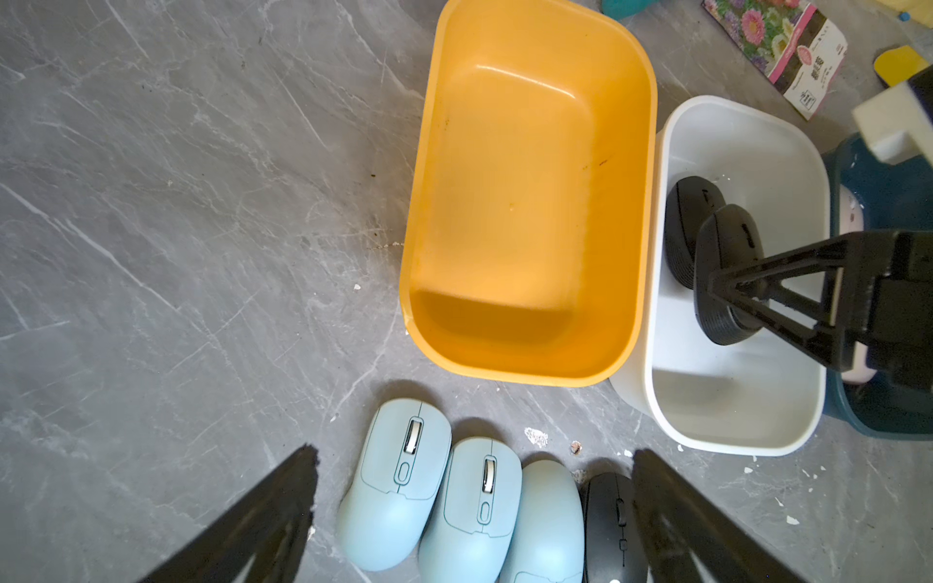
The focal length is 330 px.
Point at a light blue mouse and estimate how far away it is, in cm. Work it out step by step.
Position in the image: (387, 505)
Opposite edges: (356, 471), (434, 501)
Span in the image = √((434 − 356)² + (501 − 471)²) = 84 px
Actual span ≈ 5.4 cm
Distance from the camera = focal length × actual span ÷ span in the image = 330 × 5.4 ÷ 84 = 21.2 cm
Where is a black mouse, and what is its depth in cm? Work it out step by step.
Position in the image: (695, 199)
Opposite edges: (670, 268), (704, 179)
Span in the image = √((704 − 670)² + (268 − 179)²) = 95 px
Actual span ≈ 8.5 cm
Distance from the camera = focal length × actual span ÷ span in the image = 330 × 8.5 ÷ 95 = 29.5 cm
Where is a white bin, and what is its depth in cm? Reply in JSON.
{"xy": [734, 399], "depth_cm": 29.2}
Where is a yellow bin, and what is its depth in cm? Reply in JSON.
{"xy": [523, 282], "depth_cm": 27.0}
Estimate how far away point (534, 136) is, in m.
0.281
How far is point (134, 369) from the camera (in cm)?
21.1
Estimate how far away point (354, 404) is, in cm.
23.8
